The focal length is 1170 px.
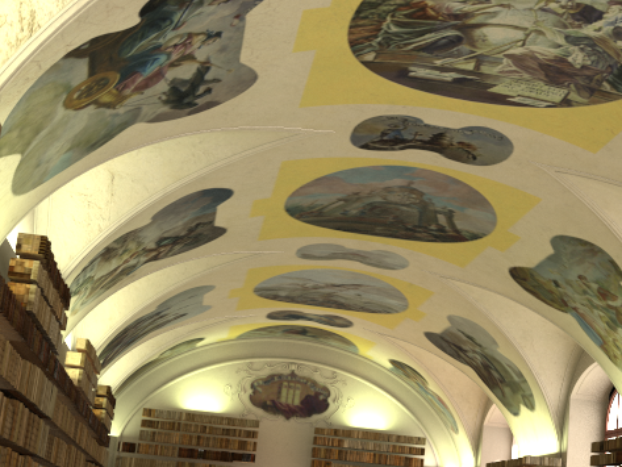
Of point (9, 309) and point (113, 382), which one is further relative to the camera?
point (113, 382)

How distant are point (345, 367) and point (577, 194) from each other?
19345mm

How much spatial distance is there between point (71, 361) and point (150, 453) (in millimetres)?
13062

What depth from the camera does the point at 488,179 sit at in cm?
1857

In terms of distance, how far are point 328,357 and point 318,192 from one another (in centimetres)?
1660

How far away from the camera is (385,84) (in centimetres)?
1529

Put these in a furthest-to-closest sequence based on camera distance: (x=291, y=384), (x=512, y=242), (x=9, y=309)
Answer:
(x=291, y=384) > (x=512, y=242) > (x=9, y=309)

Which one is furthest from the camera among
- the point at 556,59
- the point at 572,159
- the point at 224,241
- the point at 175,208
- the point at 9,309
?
the point at 224,241

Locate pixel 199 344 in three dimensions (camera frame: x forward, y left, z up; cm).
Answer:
(3535, 331, -330)

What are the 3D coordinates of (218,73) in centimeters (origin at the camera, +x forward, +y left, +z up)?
(1383, 106, 187)

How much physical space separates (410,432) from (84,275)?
18.9m

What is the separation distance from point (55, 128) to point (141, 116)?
5.34ft

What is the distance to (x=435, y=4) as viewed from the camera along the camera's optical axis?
12898mm

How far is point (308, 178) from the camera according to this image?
19370mm

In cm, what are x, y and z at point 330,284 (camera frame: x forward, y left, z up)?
(2808, -48, -123)

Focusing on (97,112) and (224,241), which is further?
(224,241)

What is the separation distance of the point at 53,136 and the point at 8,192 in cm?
80

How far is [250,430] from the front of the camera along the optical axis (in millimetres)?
34660

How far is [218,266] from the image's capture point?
24994 mm

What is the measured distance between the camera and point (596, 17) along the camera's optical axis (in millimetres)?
12731

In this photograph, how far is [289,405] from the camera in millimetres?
35798

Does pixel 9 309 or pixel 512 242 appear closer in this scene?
pixel 9 309

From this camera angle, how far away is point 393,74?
14926mm
